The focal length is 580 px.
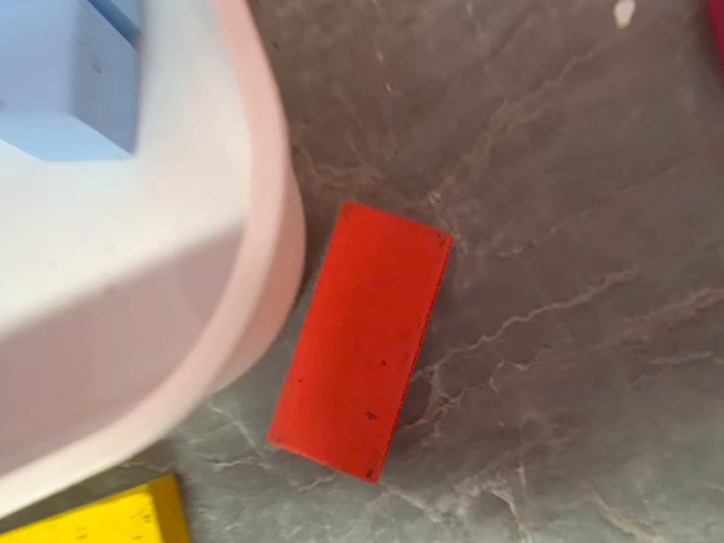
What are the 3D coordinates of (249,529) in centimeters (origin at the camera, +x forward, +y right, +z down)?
(15.3, -3.0, 6.5)

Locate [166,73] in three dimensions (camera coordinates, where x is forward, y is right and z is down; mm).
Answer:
(172, -57, -54)

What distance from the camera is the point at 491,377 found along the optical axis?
5.89 inches

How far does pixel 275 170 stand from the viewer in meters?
0.096

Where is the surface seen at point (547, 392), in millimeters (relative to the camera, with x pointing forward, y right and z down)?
(147, 48, 29)

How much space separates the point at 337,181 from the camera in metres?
0.163

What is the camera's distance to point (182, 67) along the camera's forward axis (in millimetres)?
172

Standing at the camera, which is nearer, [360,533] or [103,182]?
[360,533]

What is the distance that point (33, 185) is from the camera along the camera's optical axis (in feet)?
0.567

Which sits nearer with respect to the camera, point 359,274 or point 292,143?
point 359,274

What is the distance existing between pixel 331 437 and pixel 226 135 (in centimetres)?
8.5

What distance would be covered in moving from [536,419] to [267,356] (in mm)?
73

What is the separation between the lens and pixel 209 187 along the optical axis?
0.542 ft

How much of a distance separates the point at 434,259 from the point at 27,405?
122 mm

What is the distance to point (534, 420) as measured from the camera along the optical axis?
0.481 feet

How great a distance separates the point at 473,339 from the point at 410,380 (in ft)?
0.063

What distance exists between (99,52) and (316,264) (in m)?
0.076

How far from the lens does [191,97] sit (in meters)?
0.170

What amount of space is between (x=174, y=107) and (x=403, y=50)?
6.8 centimetres

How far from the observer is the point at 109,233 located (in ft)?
0.549

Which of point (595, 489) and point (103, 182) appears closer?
point (595, 489)
